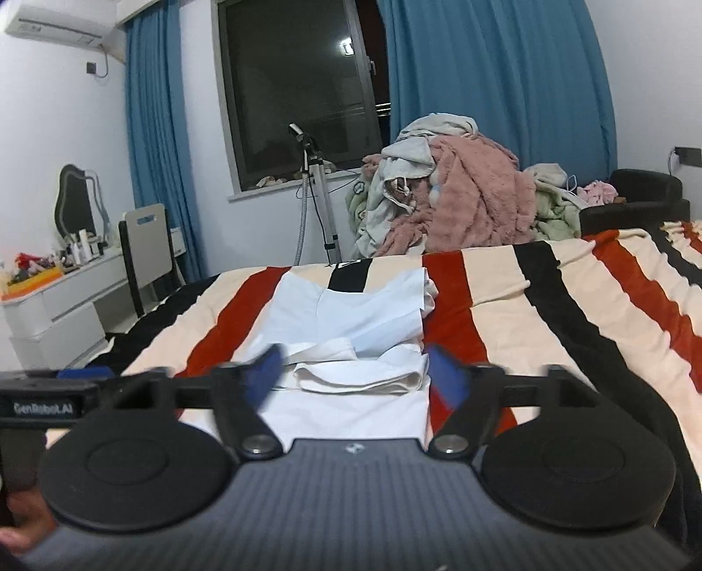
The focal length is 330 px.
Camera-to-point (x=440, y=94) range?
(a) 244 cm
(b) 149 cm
b

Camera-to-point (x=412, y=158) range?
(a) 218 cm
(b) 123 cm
b

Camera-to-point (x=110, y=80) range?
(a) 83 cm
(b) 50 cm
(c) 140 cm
c

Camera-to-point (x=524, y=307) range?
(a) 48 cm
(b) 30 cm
a

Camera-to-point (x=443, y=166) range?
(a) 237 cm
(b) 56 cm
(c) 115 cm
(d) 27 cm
c

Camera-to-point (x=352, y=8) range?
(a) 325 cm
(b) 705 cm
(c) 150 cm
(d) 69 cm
c

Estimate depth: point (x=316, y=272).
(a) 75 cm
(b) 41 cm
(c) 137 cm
a

